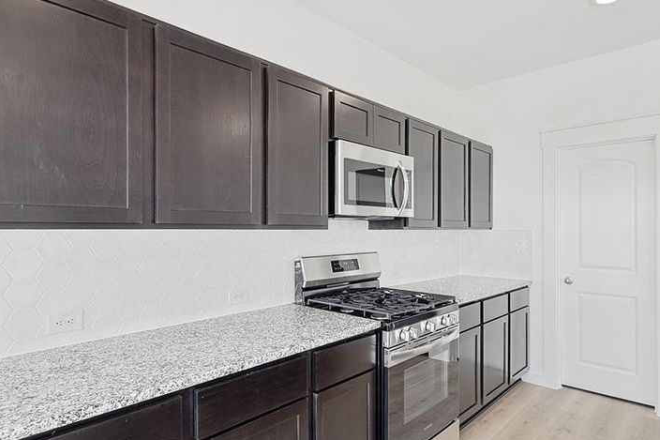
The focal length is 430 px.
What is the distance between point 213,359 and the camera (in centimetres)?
150

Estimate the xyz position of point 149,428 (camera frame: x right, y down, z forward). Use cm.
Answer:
(-55, 63, 124)

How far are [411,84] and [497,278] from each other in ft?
6.46

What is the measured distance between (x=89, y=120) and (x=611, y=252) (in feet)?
12.9

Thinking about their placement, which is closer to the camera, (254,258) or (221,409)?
(221,409)

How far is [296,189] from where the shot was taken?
220 cm

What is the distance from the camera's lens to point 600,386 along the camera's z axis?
3.76 m

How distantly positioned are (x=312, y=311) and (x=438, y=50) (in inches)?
90.3

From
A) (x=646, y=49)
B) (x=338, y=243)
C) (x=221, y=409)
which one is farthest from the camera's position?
(x=646, y=49)

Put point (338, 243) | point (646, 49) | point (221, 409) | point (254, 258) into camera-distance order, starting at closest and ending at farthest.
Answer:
point (221, 409), point (254, 258), point (338, 243), point (646, 49)

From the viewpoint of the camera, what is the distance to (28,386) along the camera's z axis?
4.00 feet

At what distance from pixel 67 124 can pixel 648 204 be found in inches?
157

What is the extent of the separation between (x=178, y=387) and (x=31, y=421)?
400 millimetres

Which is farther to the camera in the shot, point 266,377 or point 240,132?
point 240,132

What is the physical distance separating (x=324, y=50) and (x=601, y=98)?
2.42 meters

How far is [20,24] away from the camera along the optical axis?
1.28 m

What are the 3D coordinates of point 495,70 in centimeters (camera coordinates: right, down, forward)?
(145, -131, 397)

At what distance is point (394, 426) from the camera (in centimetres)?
219

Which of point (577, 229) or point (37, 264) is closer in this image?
point (37, 264)

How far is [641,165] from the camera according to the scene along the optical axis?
3602 mm

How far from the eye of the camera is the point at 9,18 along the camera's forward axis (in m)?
1.26

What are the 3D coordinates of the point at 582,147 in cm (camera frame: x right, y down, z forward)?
(215, -61, 388)

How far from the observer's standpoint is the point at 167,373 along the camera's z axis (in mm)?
1343
